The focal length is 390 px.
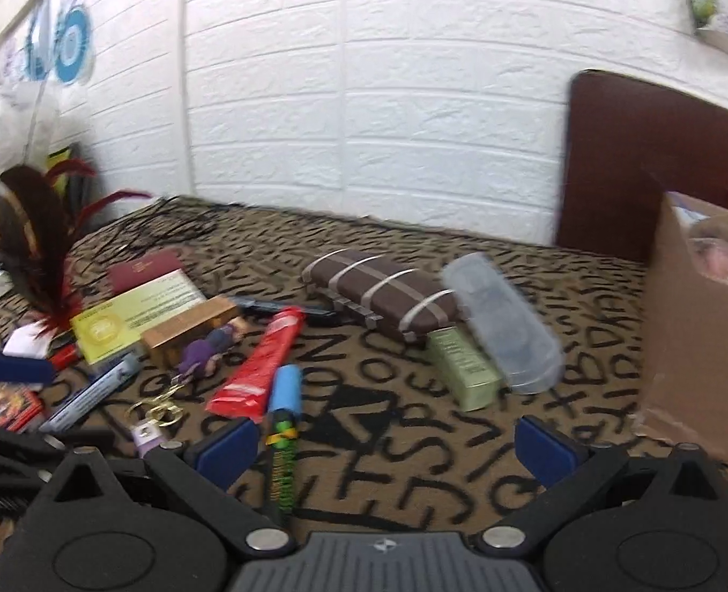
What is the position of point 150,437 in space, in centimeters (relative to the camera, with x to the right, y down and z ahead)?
(-13.4, 8.5, 21.2)

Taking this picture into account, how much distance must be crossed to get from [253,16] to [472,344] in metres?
0.624

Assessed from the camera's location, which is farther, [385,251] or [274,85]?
[274,85]

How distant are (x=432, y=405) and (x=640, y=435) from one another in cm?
14.6

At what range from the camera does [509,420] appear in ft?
0.766

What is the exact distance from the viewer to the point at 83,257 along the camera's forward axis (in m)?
0.510

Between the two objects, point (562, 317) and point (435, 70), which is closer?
point (562, 317)

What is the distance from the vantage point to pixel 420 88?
19.96 inches

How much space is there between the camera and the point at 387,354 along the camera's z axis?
29.5cm

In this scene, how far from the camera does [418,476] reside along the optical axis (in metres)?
0.199

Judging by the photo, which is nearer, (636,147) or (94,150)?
(636,147)

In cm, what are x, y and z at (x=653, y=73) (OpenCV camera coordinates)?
(37.6, -30.9, 36.6)

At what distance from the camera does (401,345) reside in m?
0.305

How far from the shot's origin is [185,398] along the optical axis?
0.830ft

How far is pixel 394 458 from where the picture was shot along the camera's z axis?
21.0 centimetres

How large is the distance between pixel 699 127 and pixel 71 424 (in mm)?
737

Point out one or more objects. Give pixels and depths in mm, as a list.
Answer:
- thin green-black pen (282, 472): 190 mm

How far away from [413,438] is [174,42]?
0.795 metres
